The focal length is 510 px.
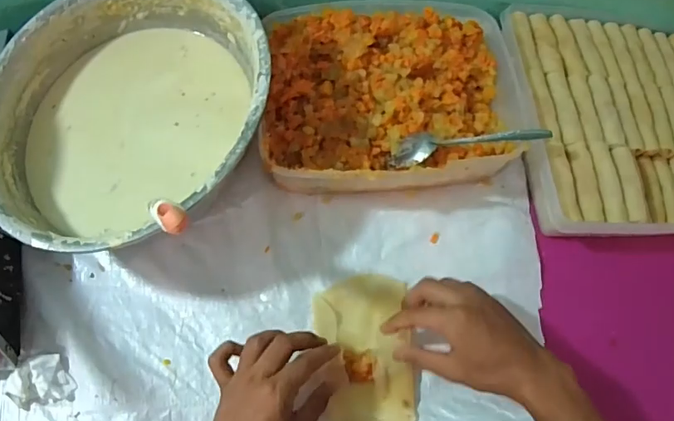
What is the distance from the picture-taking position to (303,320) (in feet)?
1.609

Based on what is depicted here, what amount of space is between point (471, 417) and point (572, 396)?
0.125 m

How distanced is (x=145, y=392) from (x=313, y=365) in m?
0.180

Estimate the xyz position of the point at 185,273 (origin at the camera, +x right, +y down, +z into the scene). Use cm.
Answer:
(-15.4, 6.2, 50.3)

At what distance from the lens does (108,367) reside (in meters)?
0.456

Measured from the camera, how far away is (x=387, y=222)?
525 mm

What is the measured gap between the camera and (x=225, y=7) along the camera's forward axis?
1.570 feet

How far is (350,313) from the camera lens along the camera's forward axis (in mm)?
495

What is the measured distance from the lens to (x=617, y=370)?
0.490m

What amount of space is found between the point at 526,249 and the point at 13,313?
55.3 cm

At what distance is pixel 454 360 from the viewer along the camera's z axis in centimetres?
40.4

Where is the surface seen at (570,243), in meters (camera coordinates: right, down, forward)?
(0.254, 0.030, 0.515)

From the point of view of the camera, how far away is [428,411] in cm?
46.3

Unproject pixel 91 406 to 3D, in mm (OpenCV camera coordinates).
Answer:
(-255, 195, 454)

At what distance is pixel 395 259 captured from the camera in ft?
1.694
